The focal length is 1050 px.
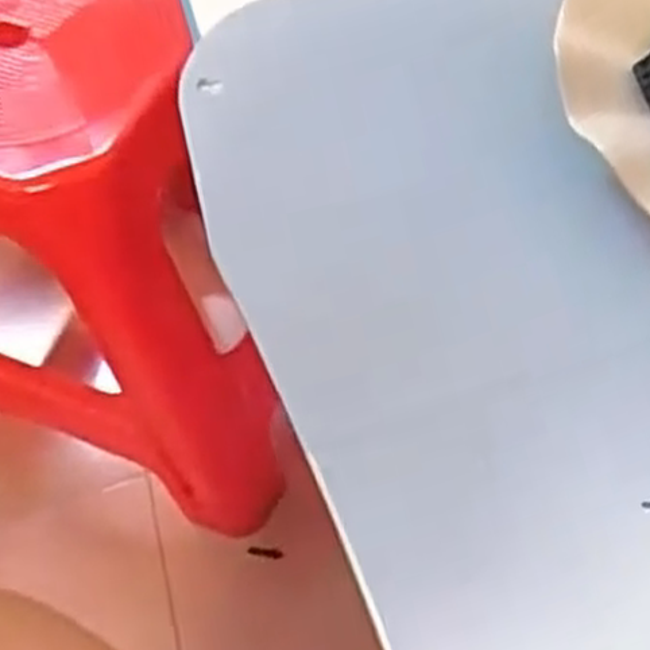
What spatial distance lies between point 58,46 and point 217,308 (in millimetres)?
254

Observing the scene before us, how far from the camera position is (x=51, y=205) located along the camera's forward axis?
84.7 centimetres

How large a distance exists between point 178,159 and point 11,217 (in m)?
0.17

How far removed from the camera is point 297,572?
1.08 meters

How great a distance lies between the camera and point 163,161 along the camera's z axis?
2.598ft

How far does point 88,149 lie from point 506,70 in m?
0.41

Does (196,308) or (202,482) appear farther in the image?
(202,482)

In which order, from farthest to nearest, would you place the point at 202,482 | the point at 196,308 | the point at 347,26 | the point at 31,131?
the point at 202,482 → the point at 196,308 → the point at 31,131 → the point at 347,26

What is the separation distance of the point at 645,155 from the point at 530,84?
0.512ft

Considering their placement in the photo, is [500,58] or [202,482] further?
[202,482]

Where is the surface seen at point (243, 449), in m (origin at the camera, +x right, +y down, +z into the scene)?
(-0.076, 0.119, 1.041)

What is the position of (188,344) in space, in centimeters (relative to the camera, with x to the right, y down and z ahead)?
(-12.1, 1.6, 97.3)

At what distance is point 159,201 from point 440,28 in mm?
432

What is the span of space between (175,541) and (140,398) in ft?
0.82

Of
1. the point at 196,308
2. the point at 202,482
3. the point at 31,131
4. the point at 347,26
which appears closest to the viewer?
the point at 347,26

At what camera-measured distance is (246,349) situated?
38.14 inches

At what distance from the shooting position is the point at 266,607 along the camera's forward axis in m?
1.11

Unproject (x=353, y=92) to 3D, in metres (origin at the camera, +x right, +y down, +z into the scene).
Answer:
(0.013, -0.104, 0.461)

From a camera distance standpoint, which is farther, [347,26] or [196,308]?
[196,308]

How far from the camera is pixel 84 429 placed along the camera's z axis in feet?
3.52

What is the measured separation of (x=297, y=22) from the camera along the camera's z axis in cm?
42.3

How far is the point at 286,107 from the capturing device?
0.46 m

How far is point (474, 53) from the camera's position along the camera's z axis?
0.46 metres
